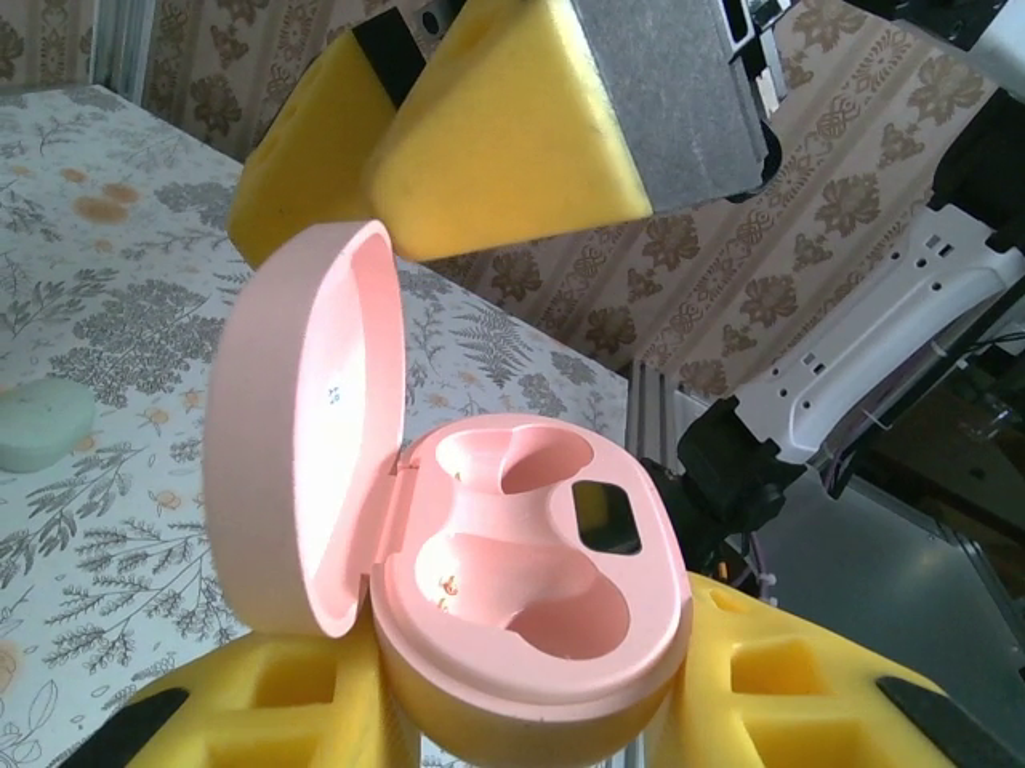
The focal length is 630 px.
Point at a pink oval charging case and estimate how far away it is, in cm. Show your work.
Location: (492, 648)
Opposite edges: (221, 339), (641, 727)
Span in the image = √((641 - 221)² + (727 - 339)²) = 572 px
Actual span ≈ 5.8 cm
Distance = focal length × actual span / span in the image = 630 × 5.8 / 572 = 6.4 cm
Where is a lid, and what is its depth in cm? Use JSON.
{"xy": [273, 516], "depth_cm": 5.5}
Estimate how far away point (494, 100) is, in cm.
8.2
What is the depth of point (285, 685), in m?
0.07
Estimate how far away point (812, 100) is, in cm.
64.3
